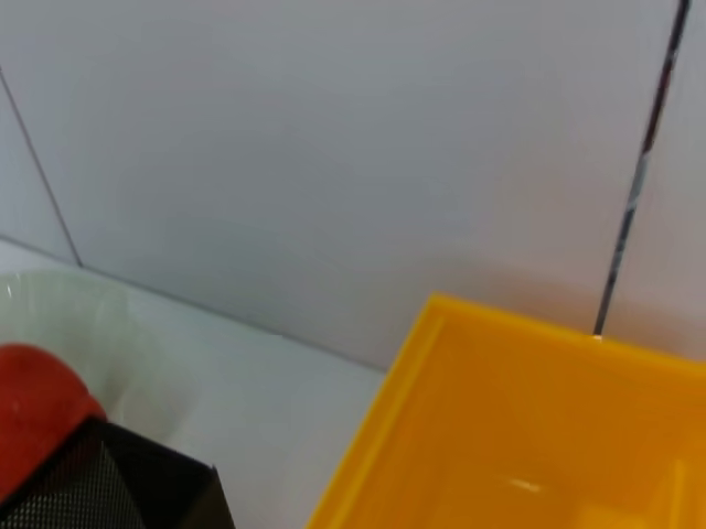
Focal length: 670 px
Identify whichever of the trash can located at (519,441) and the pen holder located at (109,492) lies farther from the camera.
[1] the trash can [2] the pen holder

1

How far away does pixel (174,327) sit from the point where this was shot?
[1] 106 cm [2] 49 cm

2

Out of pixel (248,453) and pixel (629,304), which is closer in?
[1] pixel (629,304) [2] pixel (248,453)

1

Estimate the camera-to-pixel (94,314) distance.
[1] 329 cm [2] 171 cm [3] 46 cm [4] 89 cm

3

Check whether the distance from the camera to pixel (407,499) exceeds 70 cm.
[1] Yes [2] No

2

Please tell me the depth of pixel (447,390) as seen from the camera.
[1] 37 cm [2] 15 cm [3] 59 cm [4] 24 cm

1

